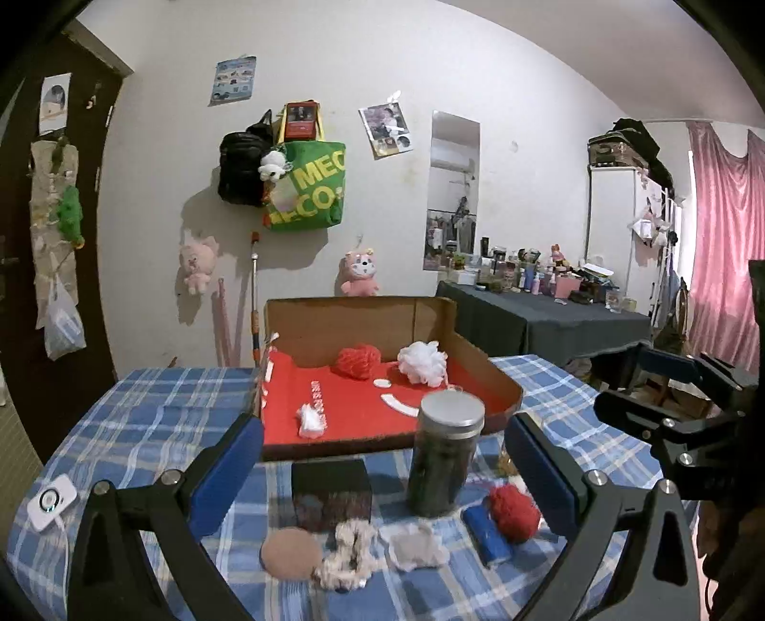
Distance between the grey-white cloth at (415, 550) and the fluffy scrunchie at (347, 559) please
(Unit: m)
Around 0.063 m.

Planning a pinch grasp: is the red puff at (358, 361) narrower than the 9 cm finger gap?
Yes

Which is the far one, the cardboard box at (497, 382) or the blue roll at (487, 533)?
The cardboard box is further.

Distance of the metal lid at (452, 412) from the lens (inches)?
Around 9.2 in.

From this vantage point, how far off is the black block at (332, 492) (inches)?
The depth is 8.4 in.

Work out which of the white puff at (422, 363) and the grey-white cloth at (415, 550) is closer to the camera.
The grey-white cloth.

